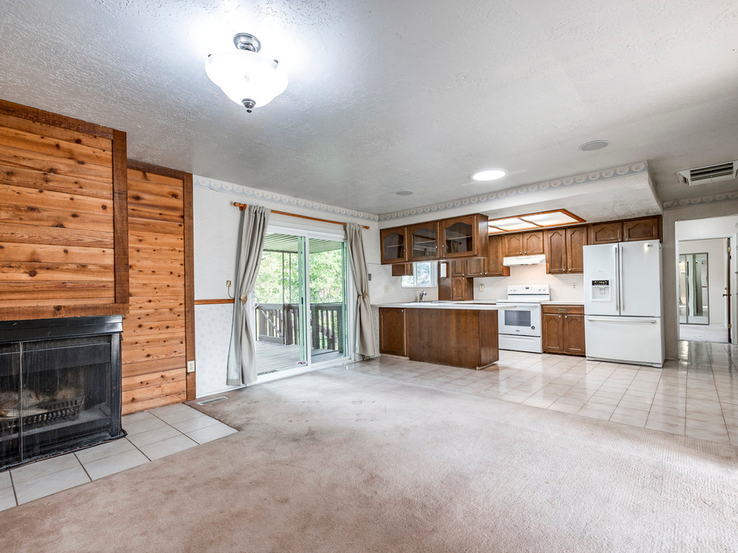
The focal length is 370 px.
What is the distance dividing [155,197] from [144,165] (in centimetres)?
31

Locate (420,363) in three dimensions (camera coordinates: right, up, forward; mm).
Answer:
(781, -1318, 5456)

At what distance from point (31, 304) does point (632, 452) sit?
165 inches

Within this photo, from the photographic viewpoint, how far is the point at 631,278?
4912mm

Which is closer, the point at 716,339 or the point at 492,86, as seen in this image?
the point at 492,86

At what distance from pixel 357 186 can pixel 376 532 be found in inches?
141

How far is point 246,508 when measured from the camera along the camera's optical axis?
1970 mm

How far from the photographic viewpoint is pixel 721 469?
2129 mm

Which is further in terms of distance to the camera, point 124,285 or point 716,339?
point 716,339

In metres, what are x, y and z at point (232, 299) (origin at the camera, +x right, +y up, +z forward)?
(-1.57, -0.27, 4.31)

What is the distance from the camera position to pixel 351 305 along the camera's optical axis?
5722 mm

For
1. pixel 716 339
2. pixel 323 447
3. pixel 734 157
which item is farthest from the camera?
pixel 716 339

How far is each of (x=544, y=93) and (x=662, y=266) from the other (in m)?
4.33

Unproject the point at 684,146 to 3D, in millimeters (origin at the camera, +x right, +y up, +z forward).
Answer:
(2849, 1168, 3162)

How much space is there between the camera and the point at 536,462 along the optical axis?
7.59ft

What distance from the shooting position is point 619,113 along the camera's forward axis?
2568mm

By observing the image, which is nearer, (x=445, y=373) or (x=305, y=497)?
(x=305, y=497)

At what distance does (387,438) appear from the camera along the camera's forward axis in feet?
9.10

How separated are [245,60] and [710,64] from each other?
253 cm

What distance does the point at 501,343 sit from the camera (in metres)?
6.37

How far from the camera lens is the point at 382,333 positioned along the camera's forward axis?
6.15 meters

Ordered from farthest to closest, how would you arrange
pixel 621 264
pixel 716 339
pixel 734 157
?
pixel 716 339, pixel 621 264, pixel 734 157

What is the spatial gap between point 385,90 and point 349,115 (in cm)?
41
